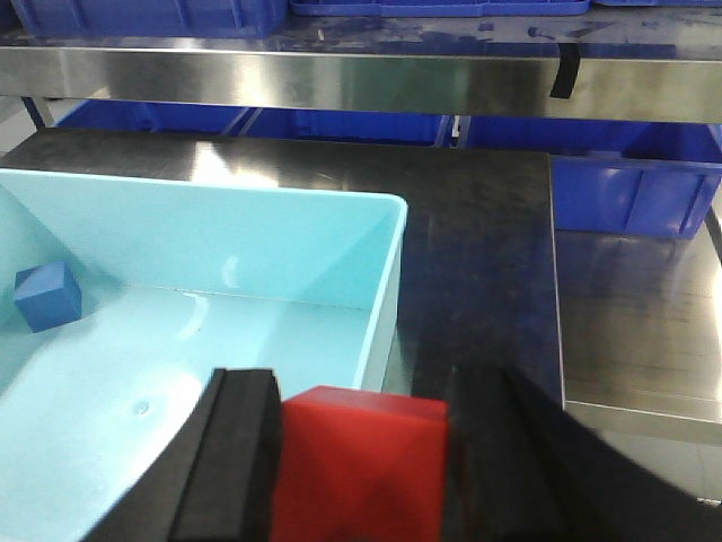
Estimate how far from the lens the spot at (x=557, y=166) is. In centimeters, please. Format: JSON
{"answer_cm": 105.0}
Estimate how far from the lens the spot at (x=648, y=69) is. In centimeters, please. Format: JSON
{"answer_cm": 49.4}
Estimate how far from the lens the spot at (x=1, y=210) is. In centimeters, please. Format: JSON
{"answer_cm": 42.1}
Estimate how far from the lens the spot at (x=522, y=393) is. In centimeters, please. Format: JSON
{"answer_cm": 9.8}
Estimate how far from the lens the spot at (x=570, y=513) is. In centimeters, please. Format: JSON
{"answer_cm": 6.8}
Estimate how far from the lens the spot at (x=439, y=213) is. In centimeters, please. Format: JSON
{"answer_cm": 51.5}
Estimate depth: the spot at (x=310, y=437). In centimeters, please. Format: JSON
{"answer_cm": 10.8}
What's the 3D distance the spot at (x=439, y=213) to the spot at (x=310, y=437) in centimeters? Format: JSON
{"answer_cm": 42.1}
